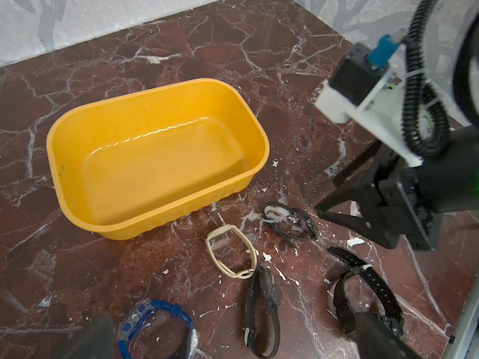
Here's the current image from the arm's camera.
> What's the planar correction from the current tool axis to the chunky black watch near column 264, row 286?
right 29 mm, then down 117 mm
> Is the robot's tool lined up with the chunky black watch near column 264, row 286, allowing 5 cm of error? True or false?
false
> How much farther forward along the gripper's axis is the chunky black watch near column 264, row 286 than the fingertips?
126 mm
